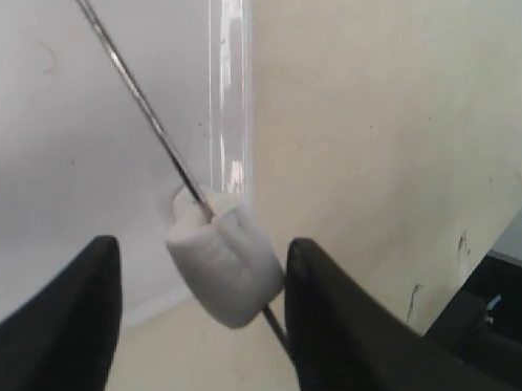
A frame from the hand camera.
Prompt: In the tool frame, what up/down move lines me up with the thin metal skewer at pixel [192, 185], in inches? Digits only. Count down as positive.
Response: 0.9

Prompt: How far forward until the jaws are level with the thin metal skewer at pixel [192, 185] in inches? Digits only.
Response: 3.8

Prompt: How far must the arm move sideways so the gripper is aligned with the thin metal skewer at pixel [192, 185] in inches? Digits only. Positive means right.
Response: -0.2

